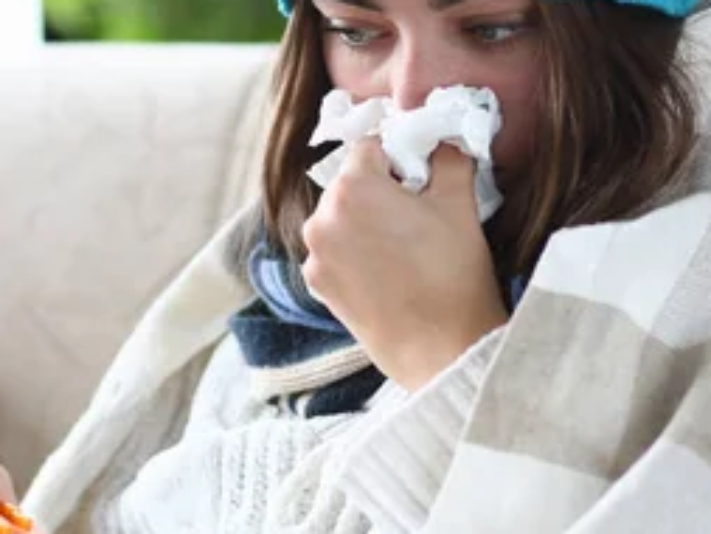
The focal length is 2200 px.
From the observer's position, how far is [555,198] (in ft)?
4.21

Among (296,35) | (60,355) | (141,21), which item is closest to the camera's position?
(296,35)

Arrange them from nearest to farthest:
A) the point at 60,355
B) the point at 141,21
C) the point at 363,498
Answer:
1. the point at 363,498
2. the point at 60,355
3. the point at 141,21

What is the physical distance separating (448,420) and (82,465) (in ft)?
1.42

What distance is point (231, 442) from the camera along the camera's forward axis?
4.76ft

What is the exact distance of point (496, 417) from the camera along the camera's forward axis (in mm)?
1147

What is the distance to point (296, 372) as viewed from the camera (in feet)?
4.72

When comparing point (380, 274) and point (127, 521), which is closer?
point (380, 274)

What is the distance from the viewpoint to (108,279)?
5.88ft

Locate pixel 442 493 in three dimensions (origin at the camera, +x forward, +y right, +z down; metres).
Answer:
(1.14, 0.04, 0.12)

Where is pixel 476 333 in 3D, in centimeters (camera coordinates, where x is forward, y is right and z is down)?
(124, 7, 4)

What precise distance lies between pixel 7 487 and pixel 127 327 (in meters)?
0.47

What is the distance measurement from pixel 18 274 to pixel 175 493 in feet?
1.29

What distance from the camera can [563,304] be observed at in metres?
1.17

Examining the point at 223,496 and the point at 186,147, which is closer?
the point at 223,496

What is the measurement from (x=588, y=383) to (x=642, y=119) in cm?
20

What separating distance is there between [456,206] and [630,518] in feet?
0.78

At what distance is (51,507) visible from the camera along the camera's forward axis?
1534mm

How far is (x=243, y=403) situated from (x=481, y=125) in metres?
0.34

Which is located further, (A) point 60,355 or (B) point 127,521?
(A) point 60,355

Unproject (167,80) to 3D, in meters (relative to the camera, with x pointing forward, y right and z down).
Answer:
(1.89, -0.16, -0.16)

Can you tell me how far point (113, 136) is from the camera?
1845 mm

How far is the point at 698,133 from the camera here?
130cm
